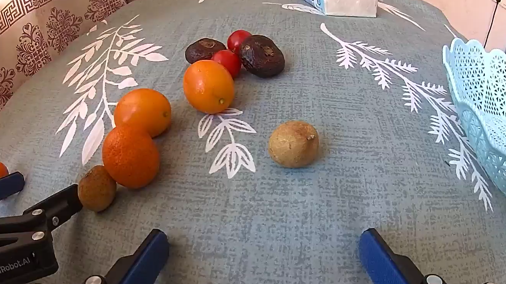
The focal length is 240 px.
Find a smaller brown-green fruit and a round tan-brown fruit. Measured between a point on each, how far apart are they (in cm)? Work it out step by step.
Smaller brown-green fruit: at (202, 50), depth ≈ 19.6 cm
Round tan-brown fruit: at (294, 142), depth ≈ 12.2 cm
Difference across the image ≈ 11.8 cm
Depth difference = 19.6 - 12.2 = 7.4 cm
Straight-line distance = sqrt(difference across the image^2 + depth difference^2) = sqrt(11.8^2 + 7.4^2) = 13.9 cm
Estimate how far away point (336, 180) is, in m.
0.131
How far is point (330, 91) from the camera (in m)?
0.178
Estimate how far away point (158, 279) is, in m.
0.099
